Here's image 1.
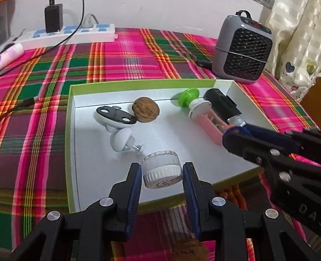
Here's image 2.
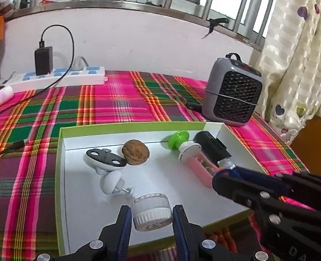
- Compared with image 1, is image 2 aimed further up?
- yes
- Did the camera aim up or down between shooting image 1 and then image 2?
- up
